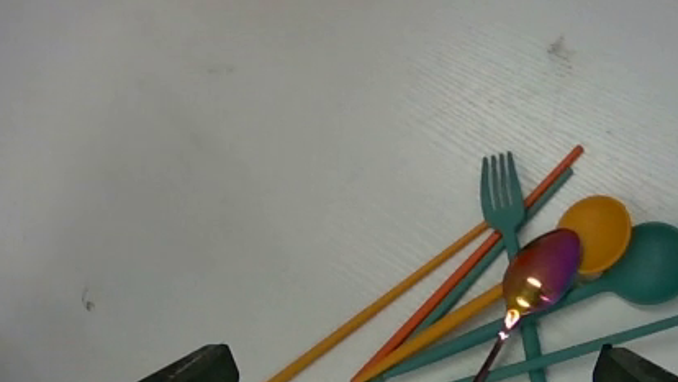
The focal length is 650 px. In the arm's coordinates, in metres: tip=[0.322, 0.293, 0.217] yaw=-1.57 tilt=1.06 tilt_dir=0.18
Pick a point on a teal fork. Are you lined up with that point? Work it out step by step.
Teal fork: at (501, 189)
Going straight down, the gripper lands at: (534, 373)
Error right in the picture ~ -0.013 m
Error up in the picture ~ 0.101 m
Picture right, in the arm's axes = (cos(yaw), sin(yaw)) = (cos(-1.57), sin(-1.57)) = (0.001, -1.000)
Picture up, in the arm's axes = (-sin(yaw), cos(yaw)) = (1.000, 0.001)
Move = error right * picture right + error up * picture up = -0.013 * (0.001, -1.000) + 0.101 * (1.000, 0.001) = (0.101, 0.013) m
New position = tip + move = (0.322, 0.293) + (0.101, 0.013) = (0.423, 0.306) m
Length of the move = sqrt(0.101**2 + 0.013**2) = 0.102 m
Lined up (within 0.02 m)? 0.102 >= 0.02, so no
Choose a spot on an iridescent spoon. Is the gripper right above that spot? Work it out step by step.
Iridescent spoon: at (541, 272)
Going straight down, the gripper lands at: (534, 373)
Error right in the picture ~ 0.008 m
Error up in the picture ~ 0.051 m
Picture right, in the arm's axes = (cos(yaw), sin(yaw)) = (cos(-1.57), sin(-1.57)) = (0.001, -1.000)
Picture up, in the arm's axes = (-sin(yaw), cos(yaw)) = (1.000, 0.001)
Move = error right * picture right + error up * picture up = 0.008 * (0.001, -1.000) + 0.051 * (1.000, 0.001) = (0.051, -0.008) m
New position = tip + move = (0.322, 0.293) + (0.051, -0.008) = (0.373, 0.285) m
Length of the move = sqrt(0.051**2 + (-0.008)**2) = 0.052 m
Lined up (within 0.02 m)? 0.052 >= 0.02, so no
